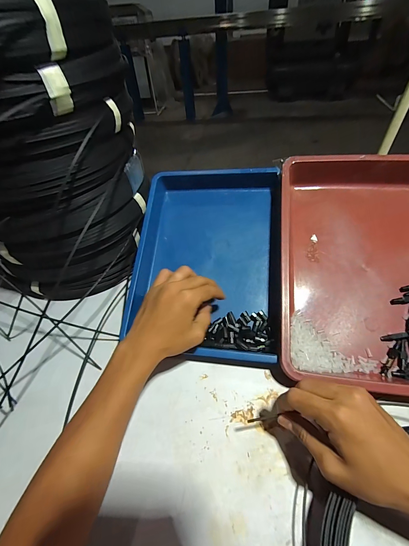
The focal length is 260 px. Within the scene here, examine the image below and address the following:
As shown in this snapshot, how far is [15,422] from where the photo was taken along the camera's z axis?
1.128ft

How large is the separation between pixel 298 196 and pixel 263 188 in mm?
62

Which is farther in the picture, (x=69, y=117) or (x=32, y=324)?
(x=32, y=324)

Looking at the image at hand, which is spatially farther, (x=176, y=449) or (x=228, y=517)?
(x=176, y=449)

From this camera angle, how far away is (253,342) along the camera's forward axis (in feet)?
1.236

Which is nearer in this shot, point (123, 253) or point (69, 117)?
point (69, 117)

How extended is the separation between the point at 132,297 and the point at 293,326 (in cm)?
24.2

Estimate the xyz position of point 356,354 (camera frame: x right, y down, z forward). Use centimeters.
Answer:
(21.0, 11.3, 36.0)

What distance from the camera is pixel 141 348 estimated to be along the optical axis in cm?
28.5

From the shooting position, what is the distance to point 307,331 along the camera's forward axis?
368mm

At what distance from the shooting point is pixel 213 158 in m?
2.304

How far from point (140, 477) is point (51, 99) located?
0.412 m

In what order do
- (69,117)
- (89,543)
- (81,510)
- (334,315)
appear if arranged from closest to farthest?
(81,510)
(89,543)
(69,117)
(334,315)

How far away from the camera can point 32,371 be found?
389mm

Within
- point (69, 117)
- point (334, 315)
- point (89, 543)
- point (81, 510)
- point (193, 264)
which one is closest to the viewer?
point (81, 510)

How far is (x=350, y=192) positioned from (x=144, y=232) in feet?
1.201

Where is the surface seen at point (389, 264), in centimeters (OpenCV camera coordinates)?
(28.6, -1.3, 40.2)

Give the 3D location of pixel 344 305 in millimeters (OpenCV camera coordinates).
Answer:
(208, 49, 386)

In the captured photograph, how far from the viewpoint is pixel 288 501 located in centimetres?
26.4

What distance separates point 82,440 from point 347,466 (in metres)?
0.228

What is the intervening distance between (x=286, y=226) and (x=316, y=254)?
0.078 metres

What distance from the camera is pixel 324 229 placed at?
436 mm

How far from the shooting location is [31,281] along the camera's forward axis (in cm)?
44.5
